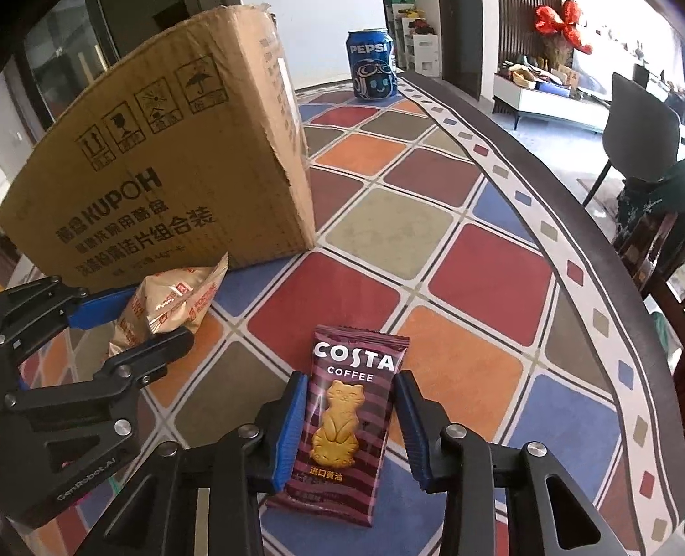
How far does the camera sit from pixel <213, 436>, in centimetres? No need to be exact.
12 centimetres
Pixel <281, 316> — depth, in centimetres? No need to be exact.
16 centimetres
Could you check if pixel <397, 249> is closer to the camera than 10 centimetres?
nope
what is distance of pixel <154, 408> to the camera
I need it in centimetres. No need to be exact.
13 centimetres
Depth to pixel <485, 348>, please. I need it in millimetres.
125 millimetres
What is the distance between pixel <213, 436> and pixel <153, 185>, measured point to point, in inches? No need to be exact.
5 inches
